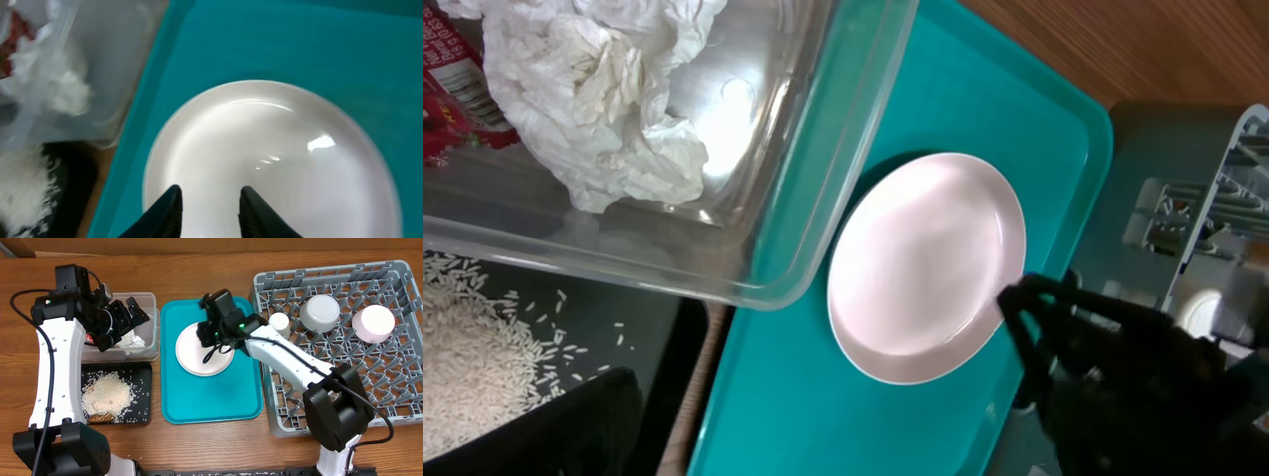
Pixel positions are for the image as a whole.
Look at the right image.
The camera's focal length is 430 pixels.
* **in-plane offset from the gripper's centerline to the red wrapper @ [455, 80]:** Left: 169 mm; up: 53 mm.
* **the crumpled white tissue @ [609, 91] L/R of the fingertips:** Left.
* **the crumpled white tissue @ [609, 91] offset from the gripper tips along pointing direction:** 120 mm.
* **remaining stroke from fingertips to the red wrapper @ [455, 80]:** 125 mm.
